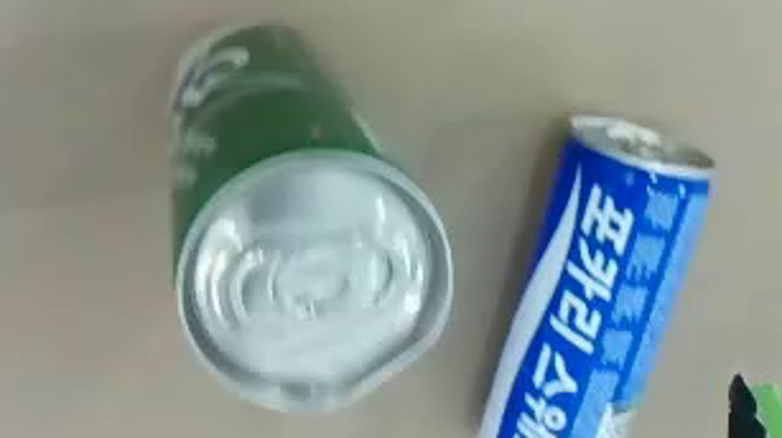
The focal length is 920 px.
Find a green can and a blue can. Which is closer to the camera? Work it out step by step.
Green can: pixel (291, 245), depth: about 16.6 cm
Blue can: pixel (597, 306), depth: about 29.5 cm
Comparison: 16.6 < 29.5
Answer: green can
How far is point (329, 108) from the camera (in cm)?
19.7
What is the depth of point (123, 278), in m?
0.300
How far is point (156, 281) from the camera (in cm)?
30.4
